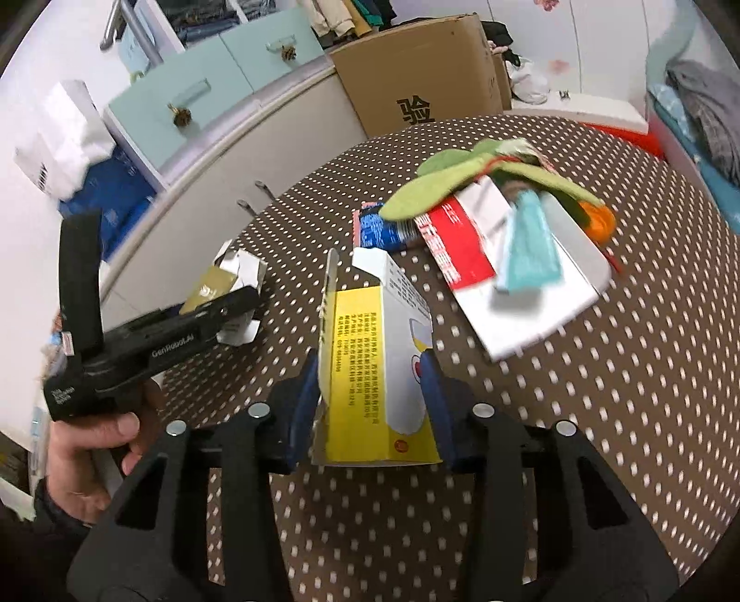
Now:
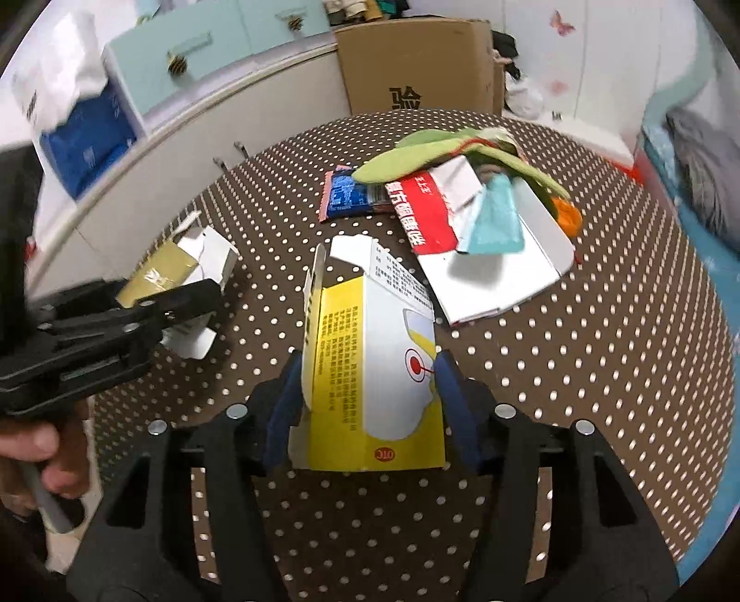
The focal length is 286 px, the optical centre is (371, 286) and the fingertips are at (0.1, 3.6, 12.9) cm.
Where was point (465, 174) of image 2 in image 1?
[492, 197]
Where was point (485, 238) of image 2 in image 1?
[523, 271]
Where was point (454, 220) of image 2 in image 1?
[487, 247]
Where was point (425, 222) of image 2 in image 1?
[457, 254]
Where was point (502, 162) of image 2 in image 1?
[527, 178]
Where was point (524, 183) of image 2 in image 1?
[552, 198]
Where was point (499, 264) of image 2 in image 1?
[539, 292]
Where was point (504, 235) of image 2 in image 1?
[542, 266]
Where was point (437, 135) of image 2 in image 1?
[457, 157]
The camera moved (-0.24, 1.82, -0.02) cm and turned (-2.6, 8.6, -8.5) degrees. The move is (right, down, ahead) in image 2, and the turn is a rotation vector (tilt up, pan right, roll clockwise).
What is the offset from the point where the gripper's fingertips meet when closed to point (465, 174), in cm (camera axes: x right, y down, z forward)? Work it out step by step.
In image 1: (492, 197)
Lens distortion: too large to triangulate
Depth ≈ 16.0 cm
Right of the camera ≈ 5.8 cm
Down from the camera ≈ -6.9 cm
Offset = (right, down, depth) - fingertips = (5.8, -6.9, 16.0) - (0.1, 3.6, 12.9) = (5.7, -10.5, 3.1) cm
Between the fingers? no
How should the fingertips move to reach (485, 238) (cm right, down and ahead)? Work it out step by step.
In image 1: (523, 271)
Lens distortion: too large to triangulate
Depth ≈ 12.0 cm
Right of the camera ≈ 5.1 cm
Down from the camera ≈ -2.2 cm
Offset = (right, down, depth) - fingertips = (5.1, -2.2, 12.0) - (0.1, 3.6, 12.9) = (5.0, -5.8, -0.9) cm
Between the fingers? no
